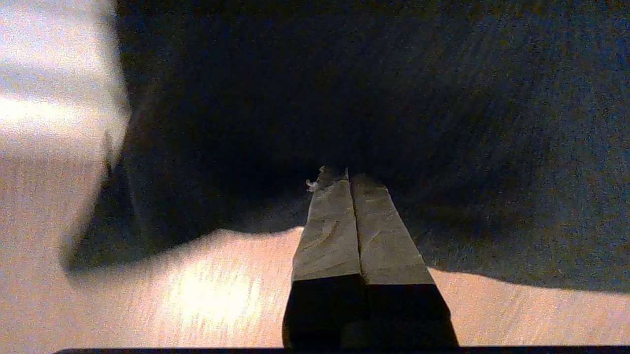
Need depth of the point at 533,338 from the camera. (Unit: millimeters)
Approximately 456 millimeters.
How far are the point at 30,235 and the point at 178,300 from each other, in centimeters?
Approximately 12.4 centimeters.
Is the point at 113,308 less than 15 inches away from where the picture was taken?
Yes.
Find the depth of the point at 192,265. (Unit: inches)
Approximately 11.1 inches.
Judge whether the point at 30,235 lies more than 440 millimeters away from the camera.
No.
